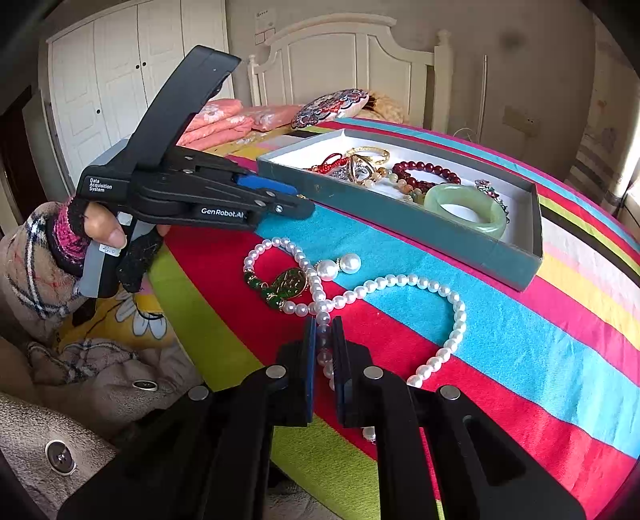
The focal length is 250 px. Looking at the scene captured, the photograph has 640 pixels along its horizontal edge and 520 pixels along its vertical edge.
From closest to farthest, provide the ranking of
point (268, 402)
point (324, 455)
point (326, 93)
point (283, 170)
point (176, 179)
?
point (268, 402) → point (324, 455) → point (176, 179) → point (283, 170) → point (326, 93)

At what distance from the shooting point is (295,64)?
1.23m

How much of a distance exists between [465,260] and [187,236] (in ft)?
0.79

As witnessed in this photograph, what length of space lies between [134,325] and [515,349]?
0.53m

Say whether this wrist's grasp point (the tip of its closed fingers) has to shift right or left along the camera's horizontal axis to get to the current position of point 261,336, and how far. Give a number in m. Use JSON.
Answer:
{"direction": "left", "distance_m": 0.035}

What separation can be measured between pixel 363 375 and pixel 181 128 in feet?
0.48

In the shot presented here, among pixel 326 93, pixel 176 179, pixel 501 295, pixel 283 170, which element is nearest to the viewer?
pixel 176 179

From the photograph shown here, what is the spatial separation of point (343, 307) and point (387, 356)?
0.04 m

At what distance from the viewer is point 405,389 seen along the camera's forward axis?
64 millimetres

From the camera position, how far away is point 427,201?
0.634 ft

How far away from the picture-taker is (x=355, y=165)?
9.92 inches

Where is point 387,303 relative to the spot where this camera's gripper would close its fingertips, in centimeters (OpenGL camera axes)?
(3.8, 1.4, -1.4)

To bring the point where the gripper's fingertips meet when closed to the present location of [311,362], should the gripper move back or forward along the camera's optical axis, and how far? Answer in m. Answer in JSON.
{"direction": "back", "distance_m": 0.045}

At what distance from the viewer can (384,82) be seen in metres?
0.98

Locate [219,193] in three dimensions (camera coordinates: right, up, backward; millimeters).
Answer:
(-58, 41, -128)

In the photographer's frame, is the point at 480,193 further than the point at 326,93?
No

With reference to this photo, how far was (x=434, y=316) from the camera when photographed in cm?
13.3

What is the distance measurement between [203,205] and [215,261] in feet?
0.23

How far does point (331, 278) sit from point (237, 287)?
0.210 feet

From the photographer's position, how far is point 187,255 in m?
0.19

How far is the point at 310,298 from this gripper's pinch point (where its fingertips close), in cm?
2.7

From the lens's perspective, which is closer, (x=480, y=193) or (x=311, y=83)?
(x=480, y=193)

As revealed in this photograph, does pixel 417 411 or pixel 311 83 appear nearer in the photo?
pixel 417 411

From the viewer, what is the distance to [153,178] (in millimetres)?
105

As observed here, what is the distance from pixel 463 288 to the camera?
145mm

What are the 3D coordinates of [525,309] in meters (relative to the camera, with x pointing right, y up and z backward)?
(0.140, -0.030, -0.126)

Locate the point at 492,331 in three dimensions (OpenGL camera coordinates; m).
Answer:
(0.103, -0.040, -0.119)
